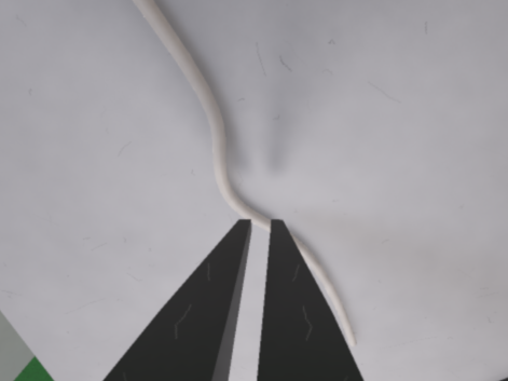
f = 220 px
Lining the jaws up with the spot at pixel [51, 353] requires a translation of 8.9 inches left and 7.7 inches down.
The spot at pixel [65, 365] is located 12.4 inches from the end effector's fingertips.
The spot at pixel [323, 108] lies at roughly 4.2 inches from the camera.
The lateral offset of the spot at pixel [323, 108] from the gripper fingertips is 1.2 inches right.
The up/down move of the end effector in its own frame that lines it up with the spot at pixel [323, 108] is 2.0 inches up.
